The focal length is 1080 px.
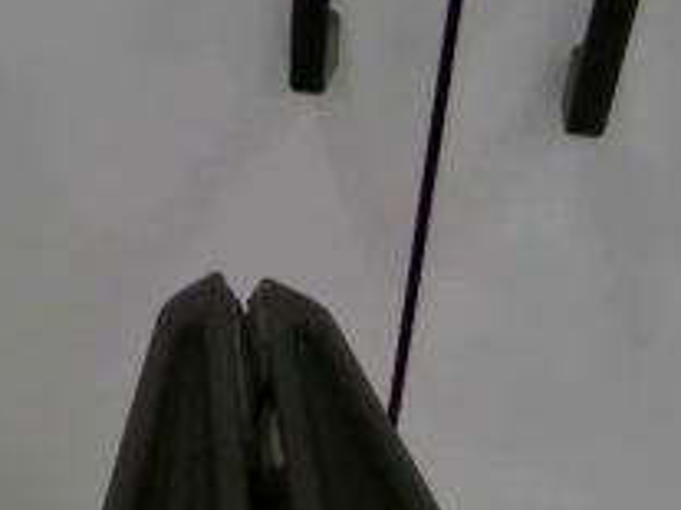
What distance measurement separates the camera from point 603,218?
331mm

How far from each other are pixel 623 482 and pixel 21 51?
0.823ft

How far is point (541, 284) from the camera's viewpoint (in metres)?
0.347

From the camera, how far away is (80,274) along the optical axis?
15.18 inches

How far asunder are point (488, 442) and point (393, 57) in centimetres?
14.7

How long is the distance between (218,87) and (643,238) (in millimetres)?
133

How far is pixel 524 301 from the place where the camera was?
1.155 ft

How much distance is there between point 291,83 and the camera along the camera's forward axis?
0.301m

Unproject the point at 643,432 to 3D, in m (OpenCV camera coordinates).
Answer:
(0.099, 0.060, 0.372)

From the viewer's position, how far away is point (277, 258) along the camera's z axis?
36.4 centimetres

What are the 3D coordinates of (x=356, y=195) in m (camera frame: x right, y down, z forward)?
(0.004, -0.018, 0.344)

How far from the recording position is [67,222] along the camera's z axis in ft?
1.226

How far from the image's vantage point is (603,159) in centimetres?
32.1

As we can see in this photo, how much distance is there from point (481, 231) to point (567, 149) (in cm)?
3.7

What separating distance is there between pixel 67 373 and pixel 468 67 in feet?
0.661

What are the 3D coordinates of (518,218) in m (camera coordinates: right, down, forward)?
(0.052, -0.010, 0.336)

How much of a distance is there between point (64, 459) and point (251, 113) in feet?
0.628

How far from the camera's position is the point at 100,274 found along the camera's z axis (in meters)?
0.384
